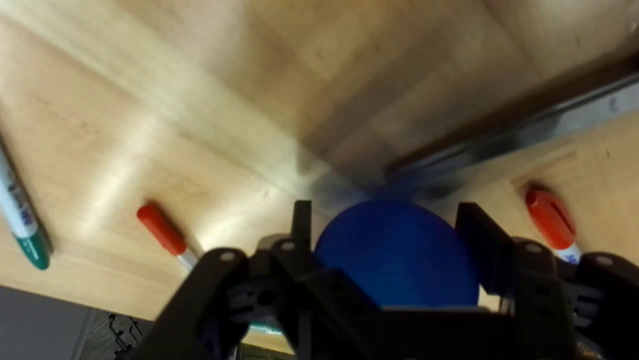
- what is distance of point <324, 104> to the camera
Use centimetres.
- about 12 cm
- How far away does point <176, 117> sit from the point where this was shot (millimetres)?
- about 129 mm
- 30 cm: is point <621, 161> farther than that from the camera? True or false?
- false
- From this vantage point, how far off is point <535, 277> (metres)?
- about 0.10 m
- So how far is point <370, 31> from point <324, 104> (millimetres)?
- about 30 mm
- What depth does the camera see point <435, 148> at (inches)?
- about 6 in
